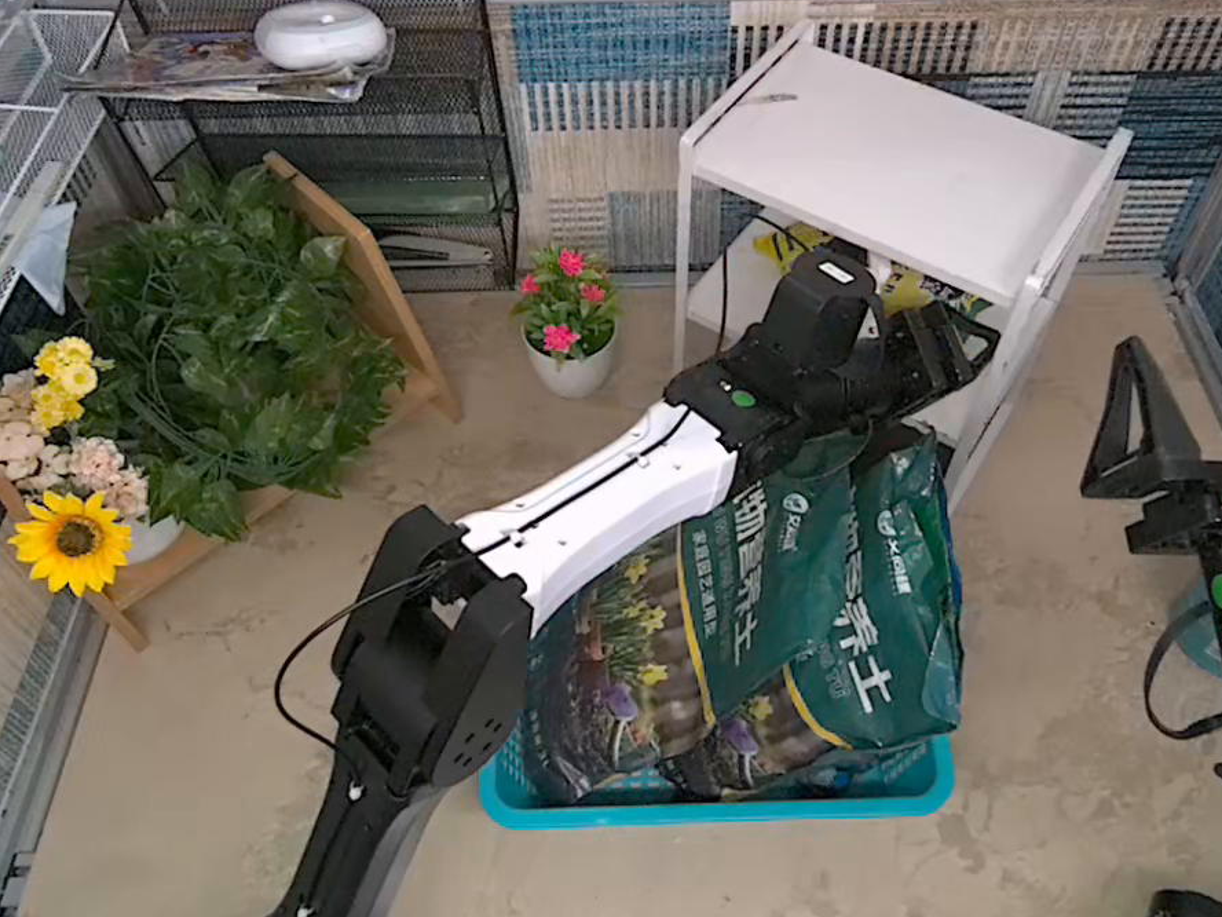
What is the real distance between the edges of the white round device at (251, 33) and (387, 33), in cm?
11.5
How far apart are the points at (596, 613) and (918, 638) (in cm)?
27.7
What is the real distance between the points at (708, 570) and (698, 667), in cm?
7.5
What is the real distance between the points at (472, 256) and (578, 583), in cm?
60.1
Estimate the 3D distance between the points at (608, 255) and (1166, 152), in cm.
63.2
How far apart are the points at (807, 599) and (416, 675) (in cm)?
25.8
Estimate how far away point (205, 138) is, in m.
1.085
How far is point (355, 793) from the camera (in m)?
0.577
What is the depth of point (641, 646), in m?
0.792
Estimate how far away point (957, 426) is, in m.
0.873
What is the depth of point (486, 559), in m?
0.541
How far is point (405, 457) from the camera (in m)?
1.079
